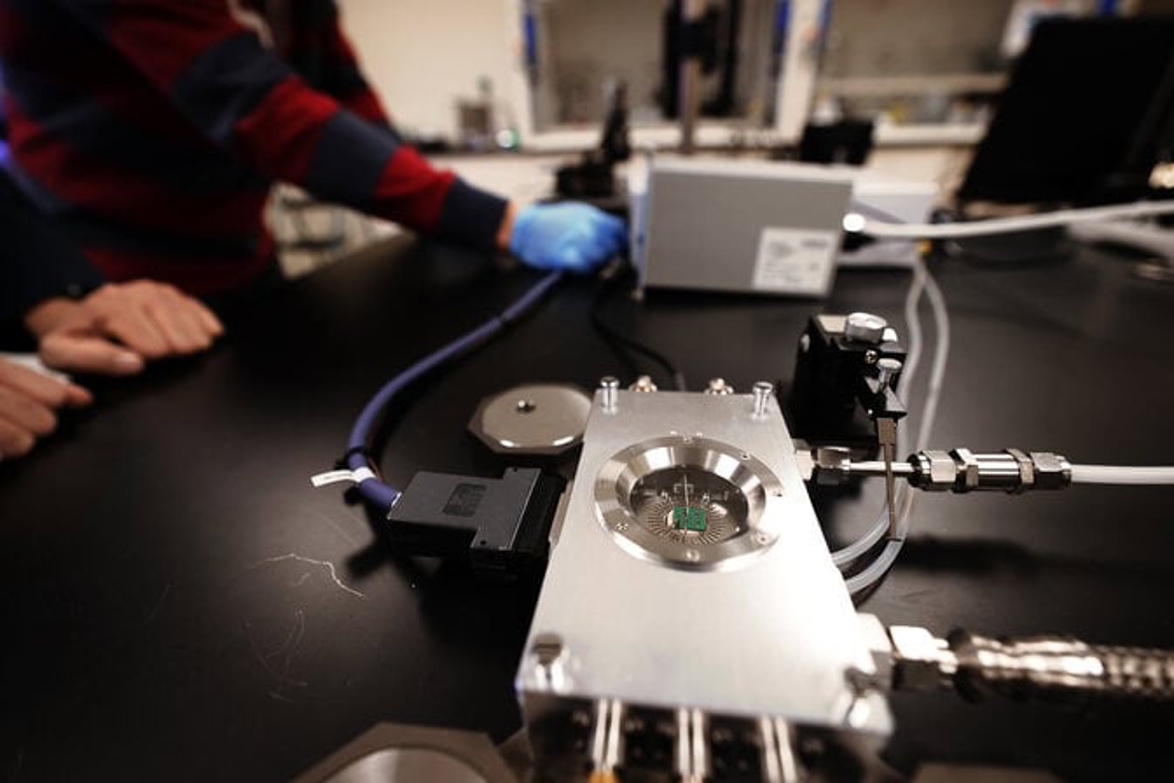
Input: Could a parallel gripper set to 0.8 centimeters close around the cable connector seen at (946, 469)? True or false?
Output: false
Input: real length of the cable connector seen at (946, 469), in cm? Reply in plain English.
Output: 13.1 centimeters or so.
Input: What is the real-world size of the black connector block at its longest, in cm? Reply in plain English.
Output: Somewhere around 7.7 centimeters.
